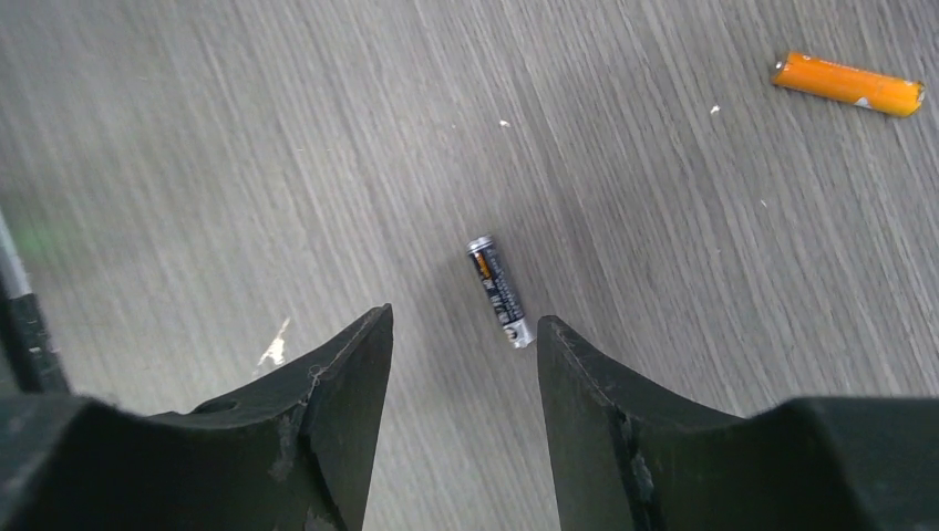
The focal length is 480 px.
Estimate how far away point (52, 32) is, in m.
0.196
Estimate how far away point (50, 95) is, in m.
0.198
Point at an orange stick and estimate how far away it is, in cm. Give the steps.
Position in the image: (846, 84)
Endpoints: (843, 102), (851, 67)
Size in the image = sqrt((851 - 843)^2 + (102 - 67)^2) = 36 px
Real size ≈ 1.1 cm
Depth = focal length * real size / size in the image = 480 * 1.1 / 36 = 14.7 cm
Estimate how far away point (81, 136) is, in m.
0.198
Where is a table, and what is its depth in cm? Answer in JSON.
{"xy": [223, 133], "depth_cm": 18.9}
